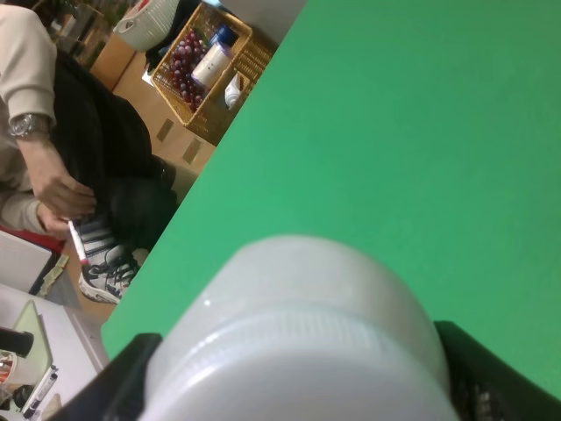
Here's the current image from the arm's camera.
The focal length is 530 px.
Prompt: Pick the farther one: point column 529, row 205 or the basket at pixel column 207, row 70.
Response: The basket at pixel column 207, row 70.

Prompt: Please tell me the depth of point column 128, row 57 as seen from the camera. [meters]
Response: 3.126 metres.

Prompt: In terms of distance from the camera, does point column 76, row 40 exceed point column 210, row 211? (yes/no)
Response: Yes.

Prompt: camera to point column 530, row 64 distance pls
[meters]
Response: 0.459 metres.

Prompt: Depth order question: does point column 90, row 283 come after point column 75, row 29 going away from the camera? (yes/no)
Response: No.

